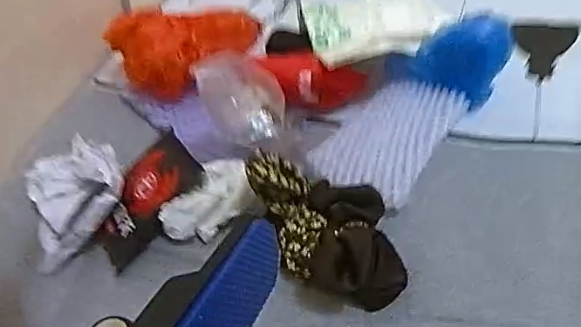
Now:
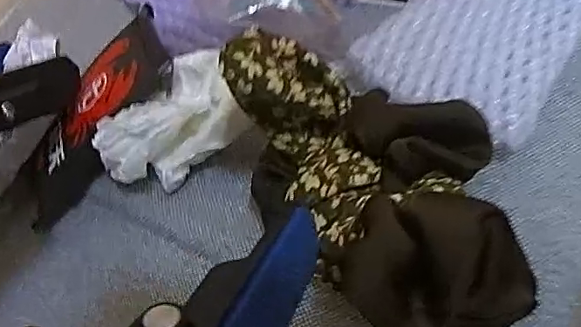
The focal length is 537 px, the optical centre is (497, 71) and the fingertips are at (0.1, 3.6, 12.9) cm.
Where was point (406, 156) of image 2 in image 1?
[338, 212]
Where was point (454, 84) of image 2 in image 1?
[365, 175]
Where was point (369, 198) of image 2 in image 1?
[321, 233]
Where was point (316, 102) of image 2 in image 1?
[292, 187]
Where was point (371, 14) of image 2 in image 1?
[317, 135]
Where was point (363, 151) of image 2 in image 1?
[317, 210]
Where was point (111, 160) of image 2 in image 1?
[170, 227]
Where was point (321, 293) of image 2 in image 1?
[298, 282]
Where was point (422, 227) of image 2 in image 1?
[347, 241]
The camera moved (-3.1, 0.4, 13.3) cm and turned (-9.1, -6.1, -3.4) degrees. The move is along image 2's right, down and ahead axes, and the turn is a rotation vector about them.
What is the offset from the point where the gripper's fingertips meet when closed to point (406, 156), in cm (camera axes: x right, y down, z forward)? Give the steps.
Same point in image 1: (338, 212)
Lens distortion: too large to triangulate
Depth ≈ 12.9 cm
Right of the camera = (x - centre x) × depth / focal length = (406 - 497) × 12.9 / 537 = -2.2 cm
Down from the camera = (y - centre y) × depth / focal length = (156 - 71) × 12.9 / 537 = 2.0 cm
Offset = (right, down, depth) - fingertips = (-2.2, 2.0, 12.9) - (0.1, 3.6, 12.9) = (-2.3, -1.6, 0.0) cm
Would closing now pinch that exact spot? maybe
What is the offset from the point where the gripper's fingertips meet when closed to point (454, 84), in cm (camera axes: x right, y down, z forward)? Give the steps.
Same point in image 1: (365, 175)
Lens distortion: too large to triangulate
Depth ≈ 16.3 cm
Right of the camera = (x - centre x) × depth / focal length = (454 - 497) × 16.3 / 537 = -1.3 cm
Down from the camera = (y - centre y) × depth / focal length = (84 - 71) × 16.3 / 537 = 0.4 cm
Offset = (right, down, depth) - fingertips = (-1.3, 0.4, 16.3) - (0.1, 3.6, 12.9) = (-1.4, -3.2, 3.4) cm
Would closing now pinch that exact spot? no
